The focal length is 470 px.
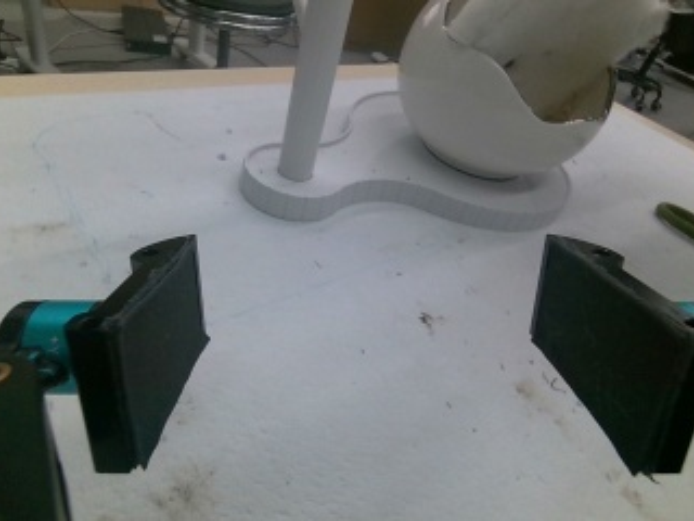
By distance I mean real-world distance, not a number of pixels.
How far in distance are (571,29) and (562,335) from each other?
224 mm

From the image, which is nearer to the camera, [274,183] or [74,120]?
[274,183]

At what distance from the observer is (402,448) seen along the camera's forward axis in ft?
0.564

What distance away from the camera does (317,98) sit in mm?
235

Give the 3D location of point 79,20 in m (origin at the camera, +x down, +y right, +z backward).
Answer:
(-1.046, -1.169, -1.991)

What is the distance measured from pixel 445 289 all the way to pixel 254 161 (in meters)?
0.127

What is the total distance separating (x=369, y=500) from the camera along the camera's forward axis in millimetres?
155

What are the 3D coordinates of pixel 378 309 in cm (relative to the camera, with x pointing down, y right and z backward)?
(2.3, 1.4, -22.2)

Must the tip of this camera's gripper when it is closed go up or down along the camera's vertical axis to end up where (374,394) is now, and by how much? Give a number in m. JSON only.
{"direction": "down", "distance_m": 0.045}

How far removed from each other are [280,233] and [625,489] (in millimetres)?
185

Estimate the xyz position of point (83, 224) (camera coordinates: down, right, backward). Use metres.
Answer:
(-0.017, -0.123, -0.214)

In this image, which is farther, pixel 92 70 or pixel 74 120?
pixel 92 70

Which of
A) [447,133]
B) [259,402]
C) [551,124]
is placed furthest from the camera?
[447,133]

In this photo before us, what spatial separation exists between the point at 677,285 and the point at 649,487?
16.9 centimetres

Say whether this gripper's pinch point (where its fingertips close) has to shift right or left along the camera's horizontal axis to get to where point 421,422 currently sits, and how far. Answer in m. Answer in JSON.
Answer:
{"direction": "right", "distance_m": 0.024}

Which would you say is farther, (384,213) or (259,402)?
(384,213)

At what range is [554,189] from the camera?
1.110 ft

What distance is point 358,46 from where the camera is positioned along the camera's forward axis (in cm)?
257.6

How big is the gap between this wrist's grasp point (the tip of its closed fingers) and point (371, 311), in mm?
108

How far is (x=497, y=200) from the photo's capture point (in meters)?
0.303

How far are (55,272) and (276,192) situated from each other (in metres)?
0.111

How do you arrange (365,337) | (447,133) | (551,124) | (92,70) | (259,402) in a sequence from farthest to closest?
(92,70)
(447,133)
(551,124)
(365,337)
(259,402)

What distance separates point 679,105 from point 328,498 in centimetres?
413.1

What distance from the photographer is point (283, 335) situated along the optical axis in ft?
0.643

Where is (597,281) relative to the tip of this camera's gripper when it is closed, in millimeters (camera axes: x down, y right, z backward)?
(-4, 41, 27)

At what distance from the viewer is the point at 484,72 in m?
0.256

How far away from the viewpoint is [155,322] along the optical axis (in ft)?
0.260
